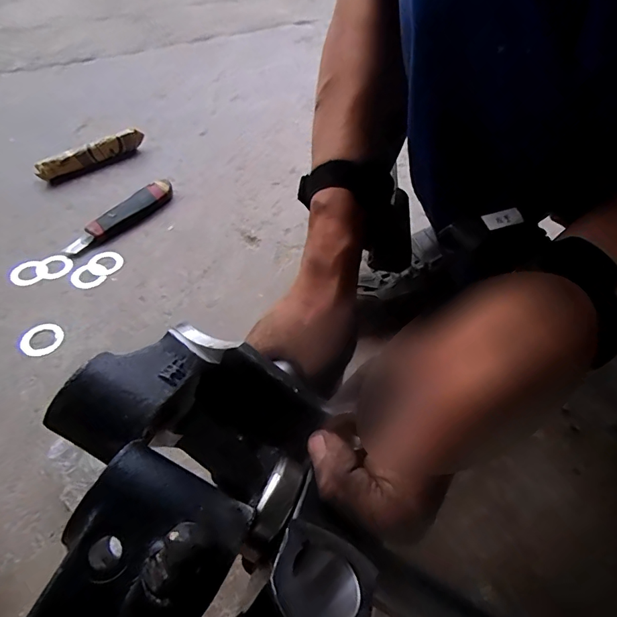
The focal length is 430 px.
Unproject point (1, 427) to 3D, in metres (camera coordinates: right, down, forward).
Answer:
(-0.282, 0.109, 0.393)

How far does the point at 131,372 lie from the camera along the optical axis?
0.686ft

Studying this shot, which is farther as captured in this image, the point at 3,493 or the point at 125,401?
the point at 3,493

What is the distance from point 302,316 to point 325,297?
0.069ft

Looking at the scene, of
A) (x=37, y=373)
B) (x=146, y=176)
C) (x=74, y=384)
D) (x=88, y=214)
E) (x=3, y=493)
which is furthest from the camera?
(x=146, y=176)

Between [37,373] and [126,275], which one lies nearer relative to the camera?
[37,373]

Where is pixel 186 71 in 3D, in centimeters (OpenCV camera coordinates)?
(-25.0, -48.7, 88.1)

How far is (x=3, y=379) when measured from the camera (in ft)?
1.39

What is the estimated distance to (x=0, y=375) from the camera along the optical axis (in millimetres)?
427

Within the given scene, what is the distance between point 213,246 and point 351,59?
31.0 centimetres

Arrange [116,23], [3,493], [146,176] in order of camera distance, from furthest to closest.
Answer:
[116,23]
[146,176]
[3,493]

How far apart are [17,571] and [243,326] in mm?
279

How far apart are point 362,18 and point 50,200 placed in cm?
50.6

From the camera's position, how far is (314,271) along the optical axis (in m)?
0.30

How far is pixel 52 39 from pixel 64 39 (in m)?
0.02

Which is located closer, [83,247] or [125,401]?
[125,401]

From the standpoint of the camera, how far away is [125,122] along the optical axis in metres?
0.77

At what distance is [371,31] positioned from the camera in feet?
0.99

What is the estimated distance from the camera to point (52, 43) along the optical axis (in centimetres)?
94.6

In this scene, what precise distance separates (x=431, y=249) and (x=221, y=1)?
1.14 meters

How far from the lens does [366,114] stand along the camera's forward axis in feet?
1.01

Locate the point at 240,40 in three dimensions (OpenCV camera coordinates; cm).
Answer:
(-16.0, -63.0, 100.8)

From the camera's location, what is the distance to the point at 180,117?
77.1 centimetres
